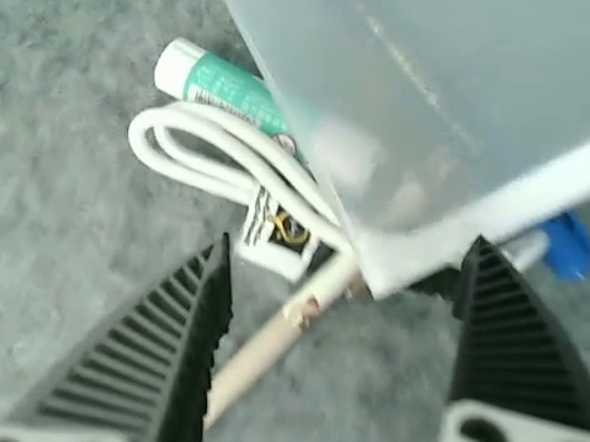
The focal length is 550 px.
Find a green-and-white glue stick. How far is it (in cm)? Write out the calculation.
Location: (191, 73)
Edges: (159, 57), (283, 119)
Apparent size = √((283 - 159)² + (119 - 57)²) = 139 px
Actual size ≈ 4.8 cm
Depth = focal length × actual size / apparent size = 550 × 4.8 / 139 = 19.0 cm
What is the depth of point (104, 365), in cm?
8.9
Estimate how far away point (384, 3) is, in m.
0.194
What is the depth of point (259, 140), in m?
0.191
